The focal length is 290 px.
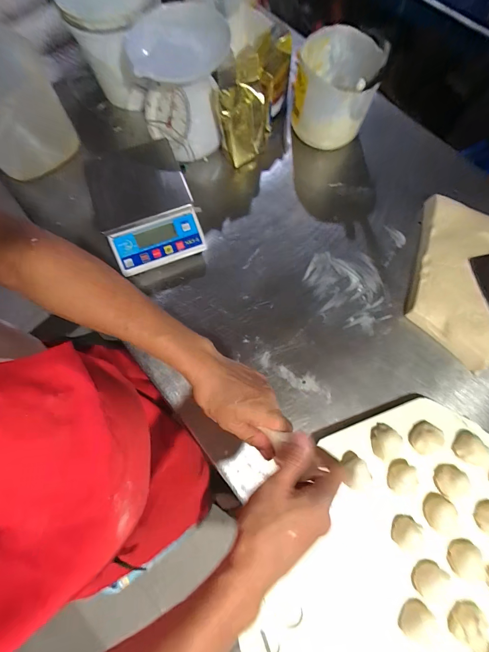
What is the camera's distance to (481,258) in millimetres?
557

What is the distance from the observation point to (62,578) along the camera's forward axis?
21.7 cm

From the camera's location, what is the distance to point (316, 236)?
2.050 feet

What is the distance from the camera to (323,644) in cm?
43.0

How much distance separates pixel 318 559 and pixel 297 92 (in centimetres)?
89.5

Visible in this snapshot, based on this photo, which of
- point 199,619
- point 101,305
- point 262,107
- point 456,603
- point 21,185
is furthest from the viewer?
point 21,185

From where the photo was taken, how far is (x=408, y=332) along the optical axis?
56.4 centimetres

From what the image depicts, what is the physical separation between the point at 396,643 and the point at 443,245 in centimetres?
66.8

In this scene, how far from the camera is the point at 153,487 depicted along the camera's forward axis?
53.3cm

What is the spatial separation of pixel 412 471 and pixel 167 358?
1.395 ft

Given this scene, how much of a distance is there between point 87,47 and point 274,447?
0.853m

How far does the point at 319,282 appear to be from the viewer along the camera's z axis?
595 millimetres

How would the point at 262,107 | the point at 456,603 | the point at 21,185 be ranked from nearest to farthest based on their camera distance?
the point at 456,603 < the point at 262,107 < the point at 21,185

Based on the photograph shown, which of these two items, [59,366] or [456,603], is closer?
[59,366]

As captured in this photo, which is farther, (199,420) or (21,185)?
(21,185)

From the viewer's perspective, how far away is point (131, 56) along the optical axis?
1.893 feet

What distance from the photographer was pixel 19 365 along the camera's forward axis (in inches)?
9.78

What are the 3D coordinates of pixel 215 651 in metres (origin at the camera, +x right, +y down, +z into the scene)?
(-0.023, 0.260, 0.232)

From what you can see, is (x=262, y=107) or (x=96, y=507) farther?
(x=262, y=107)

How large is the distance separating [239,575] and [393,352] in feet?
1.488

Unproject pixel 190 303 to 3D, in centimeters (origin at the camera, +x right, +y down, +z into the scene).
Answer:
(-10.8, -4.5, 58.7)

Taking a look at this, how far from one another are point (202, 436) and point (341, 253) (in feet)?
1.494

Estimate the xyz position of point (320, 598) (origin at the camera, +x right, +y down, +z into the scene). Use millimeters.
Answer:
(117, 418, 446)
